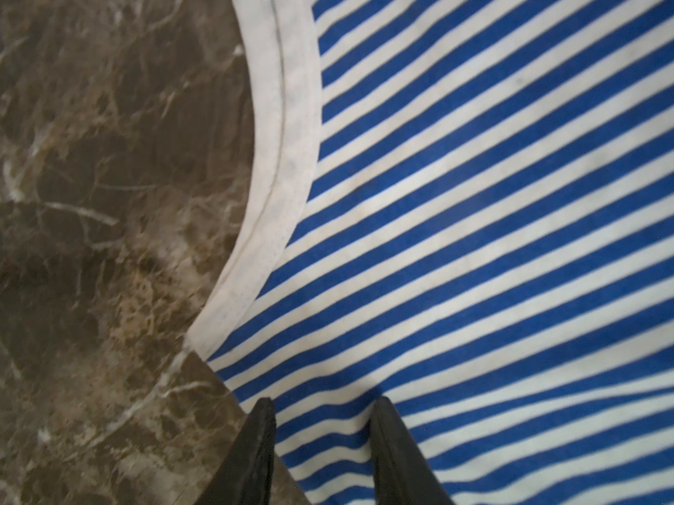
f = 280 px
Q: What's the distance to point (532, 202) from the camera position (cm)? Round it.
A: 9
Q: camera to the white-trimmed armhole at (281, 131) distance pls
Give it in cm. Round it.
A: 10
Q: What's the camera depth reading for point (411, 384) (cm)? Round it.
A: 9
